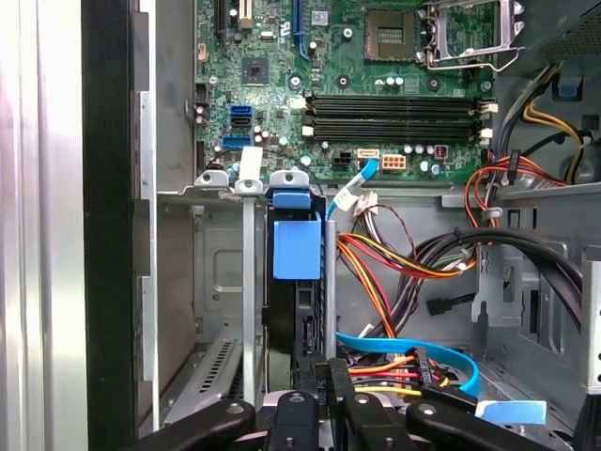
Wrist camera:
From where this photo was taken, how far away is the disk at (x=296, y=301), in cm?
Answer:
17.0 centimeters
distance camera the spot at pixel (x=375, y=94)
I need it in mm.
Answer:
301 millimeters
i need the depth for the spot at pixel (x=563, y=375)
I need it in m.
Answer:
0.226 meters
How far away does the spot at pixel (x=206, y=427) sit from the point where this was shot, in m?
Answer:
0.093 meters
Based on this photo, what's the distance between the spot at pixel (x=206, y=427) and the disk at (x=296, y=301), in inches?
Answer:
3.2 inches
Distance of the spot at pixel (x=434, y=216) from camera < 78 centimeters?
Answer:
Yes
